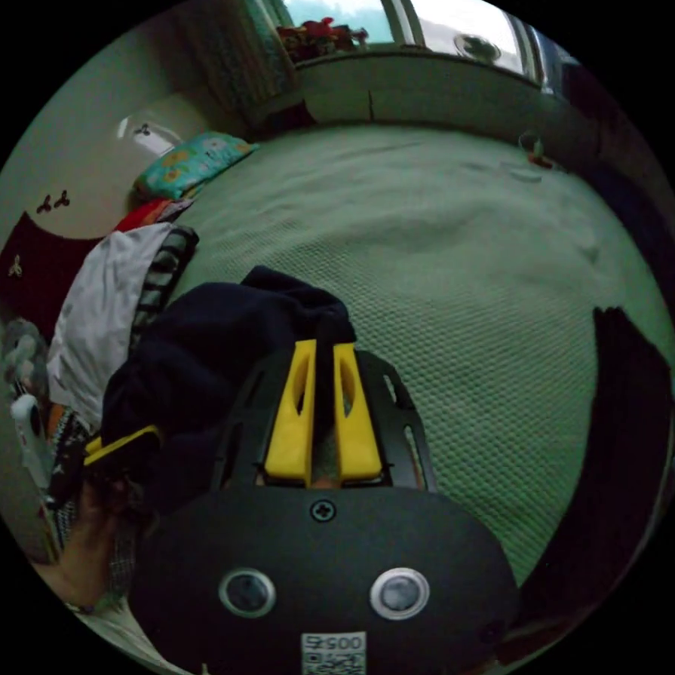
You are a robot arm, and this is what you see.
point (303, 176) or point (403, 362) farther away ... Point (303, 176).
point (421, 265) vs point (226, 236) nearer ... Point (421, 265).
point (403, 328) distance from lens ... 8 inches.
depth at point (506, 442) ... 6 inches.
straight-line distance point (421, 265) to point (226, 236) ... 15 inches.
